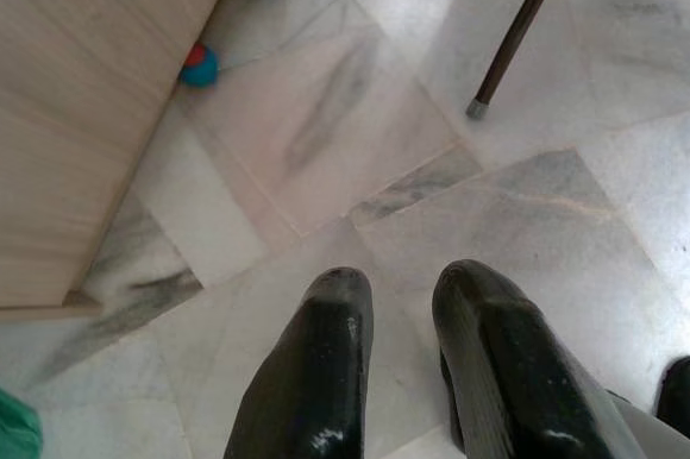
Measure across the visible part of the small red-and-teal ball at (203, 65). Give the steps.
Real size: about 6.2 cm
Opposite edges: (192, 87), (211, 50)
Size in pixels = sqrt((211 - 192)^2 + (87 - 50)^2) = 42 px
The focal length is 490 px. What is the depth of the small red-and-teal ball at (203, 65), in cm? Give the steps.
Distance = focal length * real size / size in pixels = 490 * 6.2 / 42 = 72.3 cm
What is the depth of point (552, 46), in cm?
70.2
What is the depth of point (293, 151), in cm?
72.7
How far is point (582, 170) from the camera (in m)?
0.679
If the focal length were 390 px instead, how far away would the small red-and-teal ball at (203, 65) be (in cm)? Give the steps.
Distance = focal length * real size / size in pixels = 390 * 6.2 / 42 = 57.6 cm
